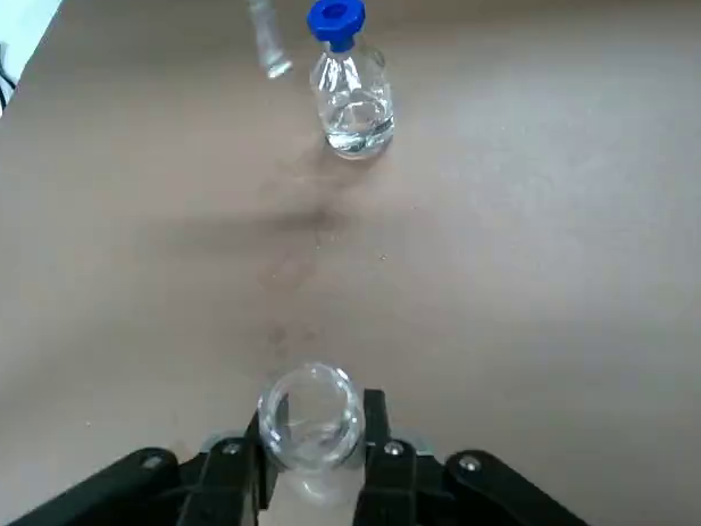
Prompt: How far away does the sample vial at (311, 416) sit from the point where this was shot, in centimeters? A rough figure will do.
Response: Roughly 12 cm.

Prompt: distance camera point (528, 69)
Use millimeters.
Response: Approximately 363 mm.

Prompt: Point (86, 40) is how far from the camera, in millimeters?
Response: That's 507 mm.

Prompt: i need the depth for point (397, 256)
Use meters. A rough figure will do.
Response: Looks like 0.31 m.

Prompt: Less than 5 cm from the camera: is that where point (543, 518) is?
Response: No.

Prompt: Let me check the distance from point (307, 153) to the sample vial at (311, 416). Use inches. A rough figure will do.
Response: I get 11 in.

